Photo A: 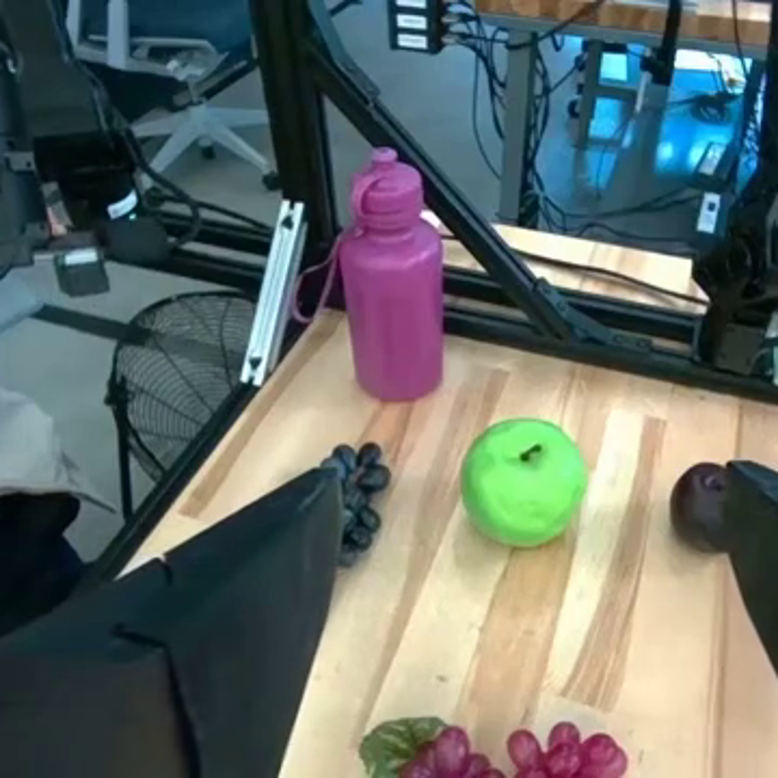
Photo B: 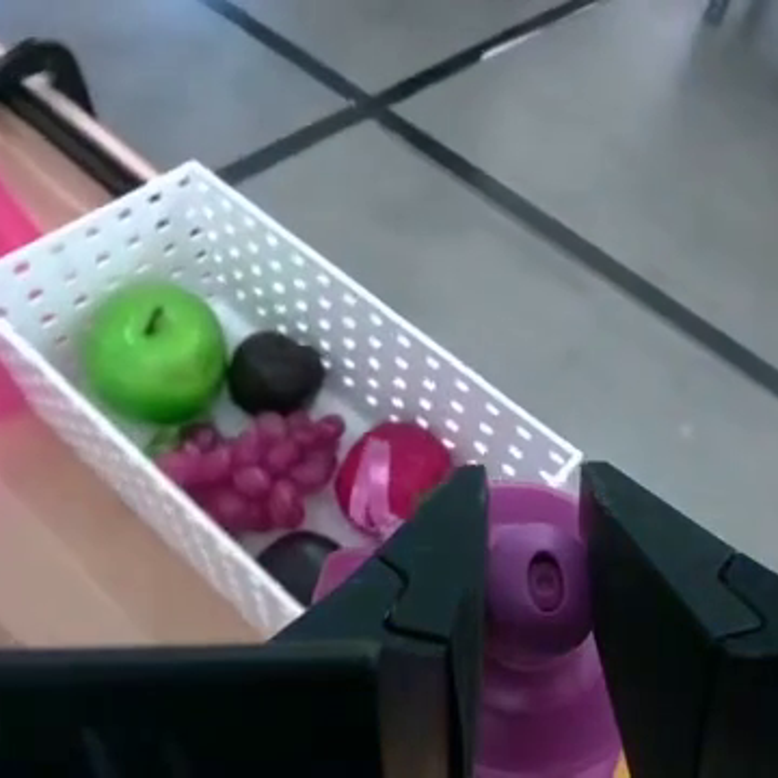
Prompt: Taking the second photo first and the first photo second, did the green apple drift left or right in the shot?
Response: right

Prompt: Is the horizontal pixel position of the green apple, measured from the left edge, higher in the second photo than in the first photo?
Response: no

